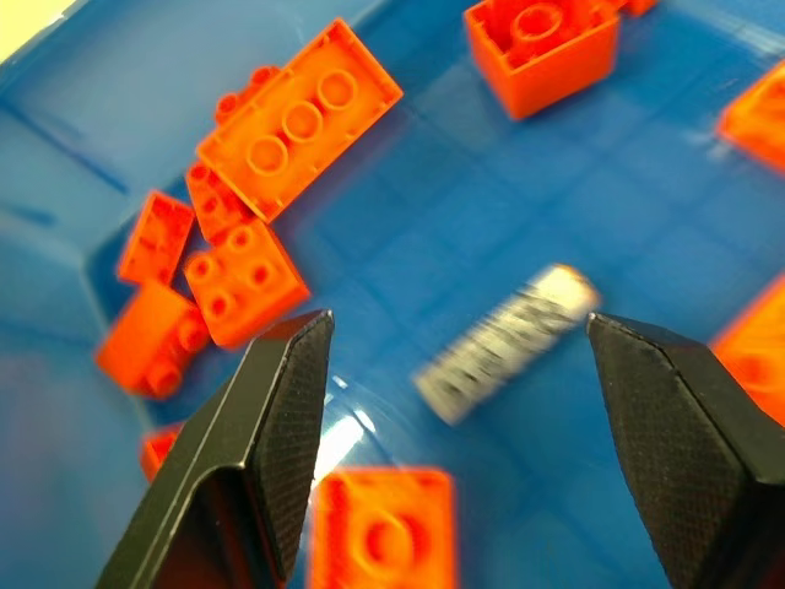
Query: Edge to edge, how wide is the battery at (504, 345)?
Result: Around 0.016 metres, I'd say.
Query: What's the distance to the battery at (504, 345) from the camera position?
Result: 0.125 metres from the camera.
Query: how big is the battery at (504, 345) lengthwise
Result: Best guess, 0.053 metres.
